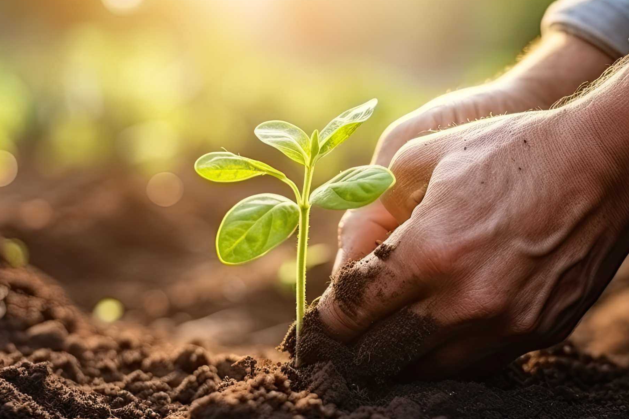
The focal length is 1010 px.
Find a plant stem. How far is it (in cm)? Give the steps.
Location: (302, 249)
Edge pixels: (297, 336), (307, 167)
Size in the image = √((307 − 297)² + (336 − 167)²) = 169 px
Real size ≈ 7.8 cm
Distance = focal length × real size / size in the image = 1010 × 7.8 / 169 = 46.6 cm
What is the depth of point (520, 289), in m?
0.477
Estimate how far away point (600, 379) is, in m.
0.552
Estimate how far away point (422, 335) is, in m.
0.472
